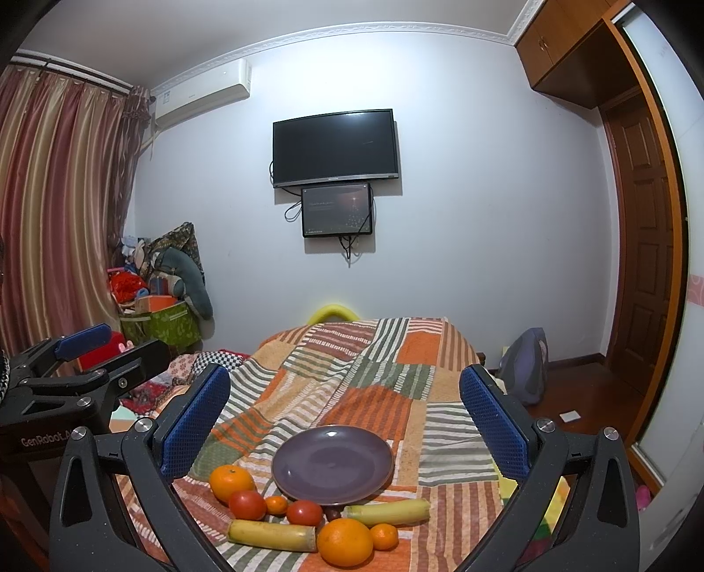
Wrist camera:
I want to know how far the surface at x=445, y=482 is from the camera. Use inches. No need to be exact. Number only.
12
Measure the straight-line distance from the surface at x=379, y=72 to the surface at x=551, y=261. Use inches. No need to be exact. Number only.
65
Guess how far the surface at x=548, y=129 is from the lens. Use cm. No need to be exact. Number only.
120
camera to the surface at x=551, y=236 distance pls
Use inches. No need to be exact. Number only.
53
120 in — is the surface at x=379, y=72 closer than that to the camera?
yes
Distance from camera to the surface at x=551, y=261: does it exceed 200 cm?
no
